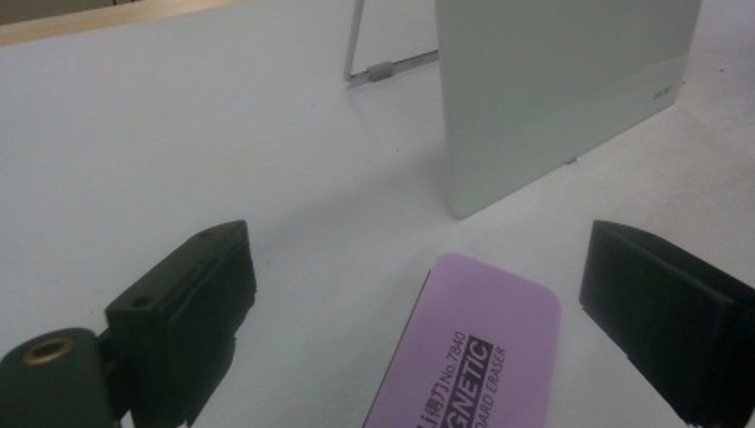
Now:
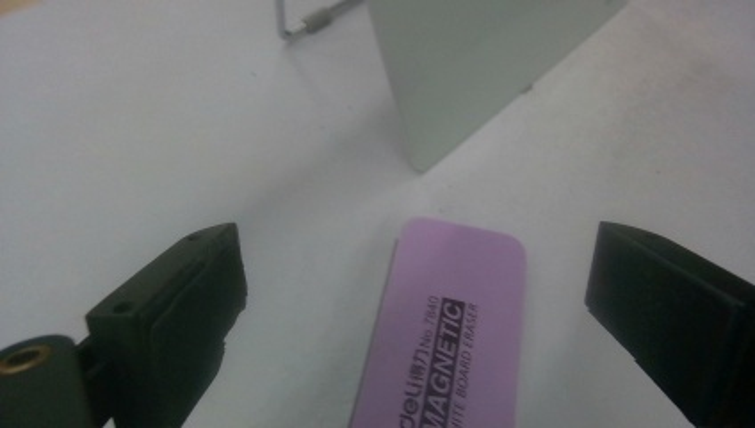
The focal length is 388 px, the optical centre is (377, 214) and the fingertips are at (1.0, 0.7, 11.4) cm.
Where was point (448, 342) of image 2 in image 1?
[470, 382]
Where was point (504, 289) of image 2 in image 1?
[536, 339]
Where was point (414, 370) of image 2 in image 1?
[430, 404]
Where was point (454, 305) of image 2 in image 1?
[481, 346]
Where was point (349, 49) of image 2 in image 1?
[407, 99]
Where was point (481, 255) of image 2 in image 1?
[515, 301]
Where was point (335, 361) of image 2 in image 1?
[344, 387]
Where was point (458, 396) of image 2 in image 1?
out of view
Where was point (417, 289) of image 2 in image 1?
[444, 320]
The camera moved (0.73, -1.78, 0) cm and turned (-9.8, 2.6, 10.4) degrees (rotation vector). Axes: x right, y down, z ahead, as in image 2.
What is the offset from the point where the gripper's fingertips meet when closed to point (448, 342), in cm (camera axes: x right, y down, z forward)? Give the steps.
In image 1: (470, 382)
Lens distortion: small
Without the rotation = (470, 382) rotated by (9.8, -2.6, -10.4) degrees = (468, 291)
Shift in y = 291 − 342 = -51 px
Pixels from centre = 291 − 214 = 77 px
Depth = (focal length × move down − pixels from centre × move ahead) ÷ shift = (388 × (-1.78) − 77 × 0) ÷ (-51) = (-690.64 − 0) ÷ (-51) = -690.64 ÷ (-51) = 13.5 cm
Right of the camera = (x − centre x) × depth ÷ focal length = (448 − 377) × 13.5 ÷ 388 = 2.5 cm
Down from the camera = (y − centre y) × depth ÷ focal length = (342 − 214) × 13.5 ÷ 388 = 4.5 cm
Offset = (right, down, depth) − fingertips = (2.5, 4.5, 13.5) − (1.0, 0.7, 11.4) = (1.5, 3.8, 2.1) cm
Between the fingers? no
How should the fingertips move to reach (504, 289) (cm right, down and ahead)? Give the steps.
In image 1: (536, 339)
Lens distortion: small
Without the rotation = (536, 339) rotated by (9.8, -2.6, -10.4) degrees = (524, 241)
Shift in y = 241 − 289 = -48 px
Pixels from centre = 241 − 214 = 27 px
Depth = (focal length × move down − pixels from centre × move ahead) ÷ shift = (388 × (-1.78) − 27 × 0) ÷ (-48) = (-690.64 − 0) ÷ (-48) = -690.64 ÷ (-48) = 14.4 cm
Right of the camera = (x − centre x) × depth ÷ focal length = (504 − 377) × 14.4 ÷ 388 = 4.7 cm
Down from the camera = (y − centre y) × depth ÷ focal length = (289 − 214) × 14.4 ÷ 388 = 2.8 cm
Offset = (right, down, depth) − fingertips = (4.7, 2.8, 14.4) − (1.0, 0.7, 11.4) = (3.7, 2.1, 3.0) cm
Between the fingers? no
